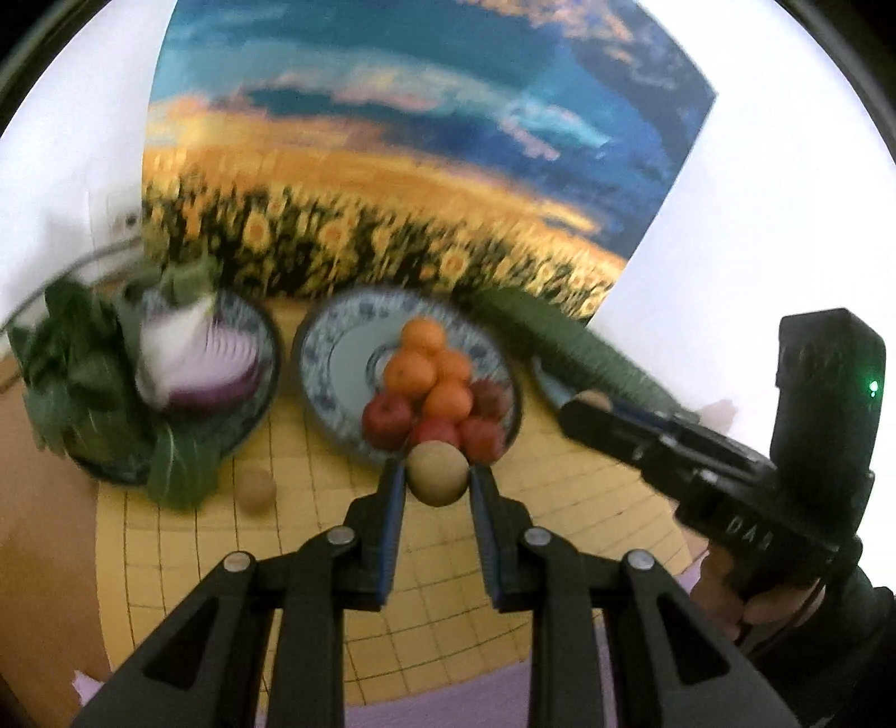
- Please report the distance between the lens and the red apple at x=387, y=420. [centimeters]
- approximately 19.4 centimeters
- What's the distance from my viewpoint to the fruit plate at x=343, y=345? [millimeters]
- approximately 254 millimeters
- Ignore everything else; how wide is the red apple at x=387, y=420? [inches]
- approximately 1.2 inches
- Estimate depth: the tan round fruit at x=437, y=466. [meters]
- approximately 0.118 meters
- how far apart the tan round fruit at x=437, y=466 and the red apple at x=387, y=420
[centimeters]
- approximately 8.1 centimeters
